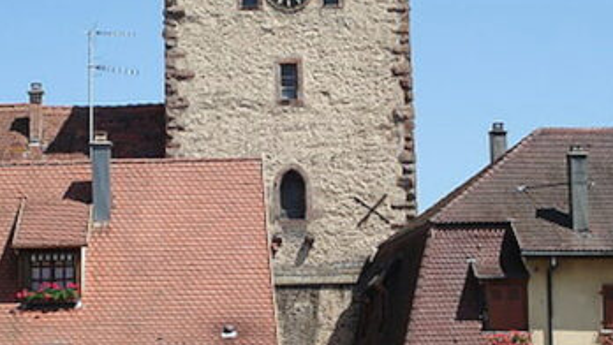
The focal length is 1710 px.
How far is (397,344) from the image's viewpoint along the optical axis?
34106mm

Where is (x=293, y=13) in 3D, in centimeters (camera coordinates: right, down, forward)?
(-31, -379, 4051)

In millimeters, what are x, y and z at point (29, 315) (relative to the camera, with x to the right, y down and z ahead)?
(-5016, 2596, 30786)

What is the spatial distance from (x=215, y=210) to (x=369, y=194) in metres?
7.58

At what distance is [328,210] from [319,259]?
46.7 inches

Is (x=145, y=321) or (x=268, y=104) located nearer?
(x=145, y=321)

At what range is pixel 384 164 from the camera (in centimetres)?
3997

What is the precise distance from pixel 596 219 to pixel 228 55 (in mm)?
10084

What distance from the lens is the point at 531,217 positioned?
3503cm

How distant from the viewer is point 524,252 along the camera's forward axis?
1333 inches

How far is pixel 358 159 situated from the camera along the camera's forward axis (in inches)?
1575

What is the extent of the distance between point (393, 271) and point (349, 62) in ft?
21.0

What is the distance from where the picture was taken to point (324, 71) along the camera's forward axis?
133 feet

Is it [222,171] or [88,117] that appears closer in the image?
[222,171]

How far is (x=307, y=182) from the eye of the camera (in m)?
39.8

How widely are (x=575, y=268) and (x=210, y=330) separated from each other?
817cm

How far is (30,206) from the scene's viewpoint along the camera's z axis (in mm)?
32159

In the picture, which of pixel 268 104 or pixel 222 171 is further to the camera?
pixel 268 104

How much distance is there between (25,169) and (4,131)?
25.7ft

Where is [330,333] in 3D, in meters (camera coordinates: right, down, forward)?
(0.54, 3.67, 39.04)

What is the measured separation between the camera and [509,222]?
1366 inches
